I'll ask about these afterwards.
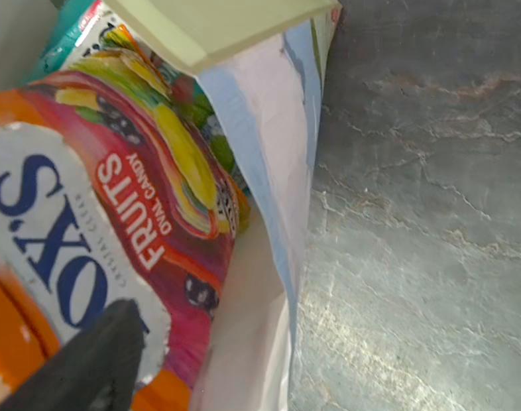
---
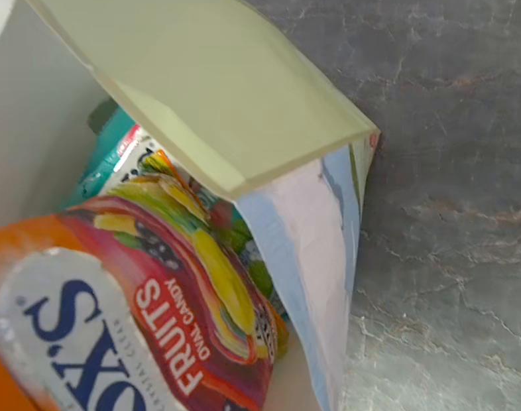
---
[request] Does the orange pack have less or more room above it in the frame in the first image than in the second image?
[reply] Less
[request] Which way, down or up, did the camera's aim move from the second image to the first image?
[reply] Down
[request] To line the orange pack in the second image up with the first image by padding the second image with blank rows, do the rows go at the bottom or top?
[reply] Bottom
